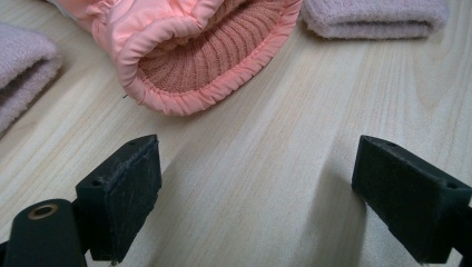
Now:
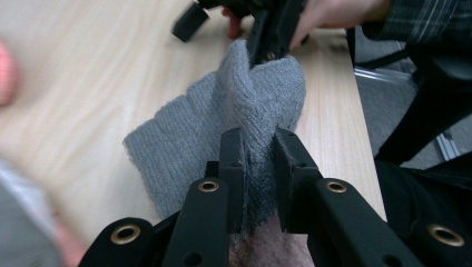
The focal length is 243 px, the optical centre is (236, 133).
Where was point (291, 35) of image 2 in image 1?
moved
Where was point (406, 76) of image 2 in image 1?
out of view
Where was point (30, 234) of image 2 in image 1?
out of view
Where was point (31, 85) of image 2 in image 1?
out of view
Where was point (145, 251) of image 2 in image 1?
on the gripper
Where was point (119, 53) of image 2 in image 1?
out of view
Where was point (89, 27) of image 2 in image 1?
out of view
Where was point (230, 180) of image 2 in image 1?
on the gripper
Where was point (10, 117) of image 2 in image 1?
out of view
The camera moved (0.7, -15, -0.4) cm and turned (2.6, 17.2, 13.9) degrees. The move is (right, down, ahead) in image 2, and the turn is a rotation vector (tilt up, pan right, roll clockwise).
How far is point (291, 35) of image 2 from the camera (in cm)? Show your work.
In image 1: it moved, so can't triangulate
Depth by eye ≈ 20.7 cm
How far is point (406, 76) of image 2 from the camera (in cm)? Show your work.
In image 1: out of view, so can't triangulate
Depth by eye ≈ 139.3 cm
